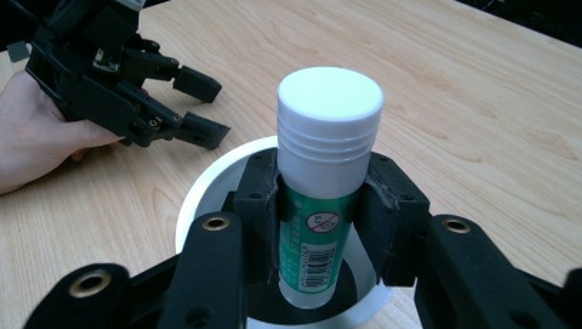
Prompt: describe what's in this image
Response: A black gripper holds an upright white and green glue stick over a round white object with a dark center on a light wood-grain table, while a hand at the left holds another black gripper.

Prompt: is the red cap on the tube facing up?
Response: The cap faces up, but it's white, not red.

Prompt: Which is the closer of the two, pixel (142, 97) or pixel (508, 40)?
Response: Pixel (142, 97) is nearer the lens.

Prompt: Compute the depth of the upright glue stick at (326, 209) in camera coordinates.
Response: Its depth is about 8.9 centimeters.

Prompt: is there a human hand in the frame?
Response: Yes, at the left edge.

Prompt: How far from the upright glue stick at (326, 209) is pixel (273, 106)?
Response: roughly 22.7 centimeters

